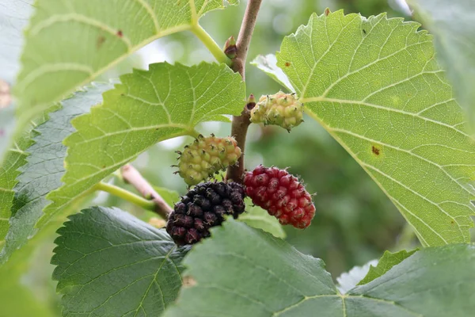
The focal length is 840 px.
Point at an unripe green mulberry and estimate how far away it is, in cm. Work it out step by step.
Position in the image: (207, 158)
Endpoints: (176, 172), (236, 143)
Size in pixels = √((236 - 176)² + (172 - 143)²) = 67 px
Real size ≈ 1.8 cm
Distance from the camera = focal length × real size / size in pixels = 840 × 1.8 / 67 = 22.6 cm
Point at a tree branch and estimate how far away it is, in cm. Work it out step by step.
Position in the image: (146, 189)
Endpoints: (123, 166), (169, 214)
Size in pixels = √((169 - 123)² + (214 - 166)²) = 66 px
Real size ≈ 2.2 cm
Distance from the camera = focal length × real size / size in pixels = 840 × 2.2 / 66 = 28.0 cm
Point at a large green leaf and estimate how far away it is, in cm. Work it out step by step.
Position in the image: (145, 120)
Endpoints: (48, 196), (229, 69)
Size in pixels = √((229 - 48)² + (196 - 69)²) = 221 px
Real size ≈ 5.6 cm
Distance from the camera = focal length × real size / size in pixels = 840 × 5.6 / 221 = 21.3 cm
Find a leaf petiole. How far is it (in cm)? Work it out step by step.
Position in the image: (126, 195)
Endpoints: (96, 184), (154, 207)
Size in pixels = √((154 - 96)² + (207 - 184)²) = 62 px
Real size ≈ 2.0 cm
Distance from the camera = focal length × real size / size in pixels = 840 × 2.0 / 62 = 27.1 cm
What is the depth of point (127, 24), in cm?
20.2
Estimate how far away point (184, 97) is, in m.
0.220
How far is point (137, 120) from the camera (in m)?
0.213
